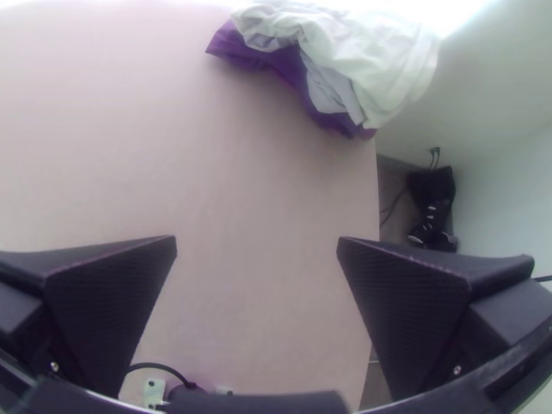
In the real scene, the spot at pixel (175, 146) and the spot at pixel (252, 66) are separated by 167 millimeters, point to point.
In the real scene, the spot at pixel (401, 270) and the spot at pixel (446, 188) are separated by 1641 millimeters, point to point.
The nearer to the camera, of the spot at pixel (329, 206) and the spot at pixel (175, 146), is the spot at pixel (175, 146).
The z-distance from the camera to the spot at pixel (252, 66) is 353 millimeters.
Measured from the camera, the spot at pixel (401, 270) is 69 millimeters away.
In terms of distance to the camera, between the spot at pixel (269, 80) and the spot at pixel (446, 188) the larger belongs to the spot at pixel (446, 188).
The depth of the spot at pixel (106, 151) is 289 millimeters.
